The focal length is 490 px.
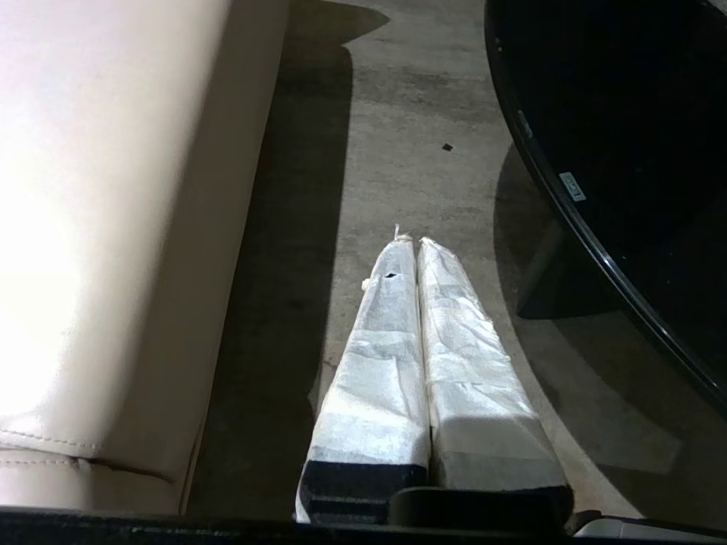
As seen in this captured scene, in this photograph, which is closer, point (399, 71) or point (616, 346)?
point (616, 346)

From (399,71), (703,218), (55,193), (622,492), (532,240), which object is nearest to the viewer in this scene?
(55,193)

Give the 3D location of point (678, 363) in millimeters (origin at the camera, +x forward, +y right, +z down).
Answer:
(310, 201, 58)

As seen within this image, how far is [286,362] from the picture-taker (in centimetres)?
73.1

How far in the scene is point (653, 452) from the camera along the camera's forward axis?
705 mm

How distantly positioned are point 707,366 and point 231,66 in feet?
1.48

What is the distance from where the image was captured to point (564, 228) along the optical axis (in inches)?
14.04

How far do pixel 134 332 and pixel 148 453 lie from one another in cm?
10.2

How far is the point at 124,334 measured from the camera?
30.4 cm

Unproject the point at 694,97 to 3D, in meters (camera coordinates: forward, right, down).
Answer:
(0.425, 0.288, -0.152)

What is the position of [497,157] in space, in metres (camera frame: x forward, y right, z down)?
(0.956, 0.260, -0.224)

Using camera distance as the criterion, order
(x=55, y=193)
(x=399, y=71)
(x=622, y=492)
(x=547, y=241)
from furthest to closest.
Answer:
(x=399, y=71) > (x=622, y=492) > (x=547, y=241) > (x=55, y=193)

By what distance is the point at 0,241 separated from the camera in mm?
305

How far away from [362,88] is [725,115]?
0.71 metres

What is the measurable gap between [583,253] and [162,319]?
0.30m

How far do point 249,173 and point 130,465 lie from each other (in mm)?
378

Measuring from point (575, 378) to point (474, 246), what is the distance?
26.7 cm

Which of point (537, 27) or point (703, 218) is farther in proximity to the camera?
point (537, 27)

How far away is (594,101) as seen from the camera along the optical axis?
410 millimetres

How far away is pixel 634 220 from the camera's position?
13.96 inches

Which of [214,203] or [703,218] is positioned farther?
[214,203]

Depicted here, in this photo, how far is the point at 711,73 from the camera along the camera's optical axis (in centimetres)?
44.2

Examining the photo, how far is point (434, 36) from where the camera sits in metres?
1.11
